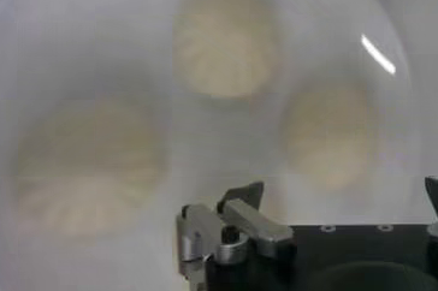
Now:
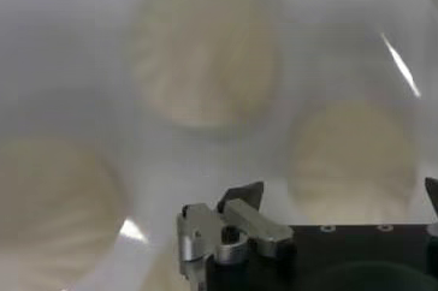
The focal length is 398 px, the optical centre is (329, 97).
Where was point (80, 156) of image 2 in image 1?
[123, 121]
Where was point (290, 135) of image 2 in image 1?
[285, 109]
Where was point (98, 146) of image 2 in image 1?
[138, 113]
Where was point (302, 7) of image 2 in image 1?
[295, 13]
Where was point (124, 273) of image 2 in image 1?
[156, 218]
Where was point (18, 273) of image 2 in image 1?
[70, 217]
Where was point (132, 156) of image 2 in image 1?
[165, 123]
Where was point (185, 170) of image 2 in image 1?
[206, 134]
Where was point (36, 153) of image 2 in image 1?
[89, 118]
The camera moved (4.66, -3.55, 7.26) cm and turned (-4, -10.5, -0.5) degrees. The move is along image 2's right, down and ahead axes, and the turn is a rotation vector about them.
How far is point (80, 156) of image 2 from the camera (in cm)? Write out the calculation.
Same point in image 1: (123, 121)
Lens distortion: small
Without the rotation = (123, 121) rotated by (4, 10.5, 0.5) degrees = (209, 91)
Parallax in x = 209 − 80 = 129 px
Pixels from centre = 209 − 329 = -120 px
Depth = (focal length × move right − pixels from centre × move ahead) / parallax = (398 × 4.66 − (-120) × 7.26) / 129 = (1854.68 − (-871.2)) / 129 = 2725.88 / 129 = 21.1 cm
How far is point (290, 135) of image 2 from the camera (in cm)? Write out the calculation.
Same point in image 1: (285, 109)
Lens distortion: small
Without the rotation = (285, 109) rotated by (4, 10.5, 0.5) degrees = (358, 81)
Parallax in x = 358 − 290 = 68 px
Pixels from centre = 358 − 329 = 29 px
Depth = (focal length × move right − pixels from centre × move ahead) / parallax = (398 × 4.66 − 29 × 7.26) / 68 = (1854.68 − 210.54) / 68 = 1644.14 / 68 = 24.2 cm
